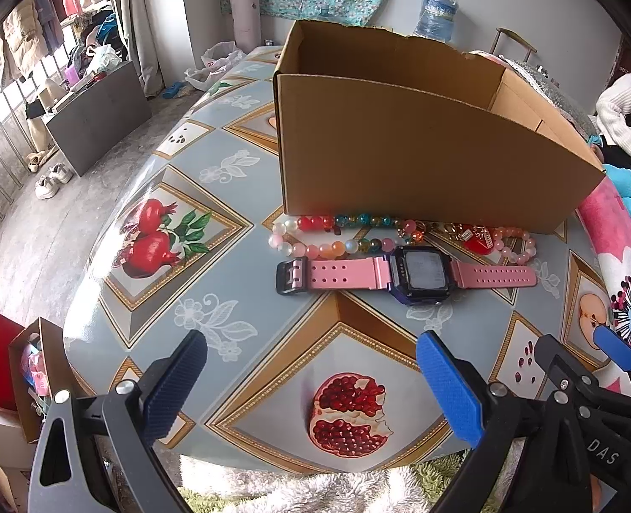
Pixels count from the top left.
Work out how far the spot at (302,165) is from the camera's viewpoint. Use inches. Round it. approx. 6in
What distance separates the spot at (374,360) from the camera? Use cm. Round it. approx. 15cm
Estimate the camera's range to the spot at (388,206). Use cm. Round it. approx. 19cm
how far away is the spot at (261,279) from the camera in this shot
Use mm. approx. 177mm
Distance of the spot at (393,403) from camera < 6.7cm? no
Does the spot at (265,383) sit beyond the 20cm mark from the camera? no
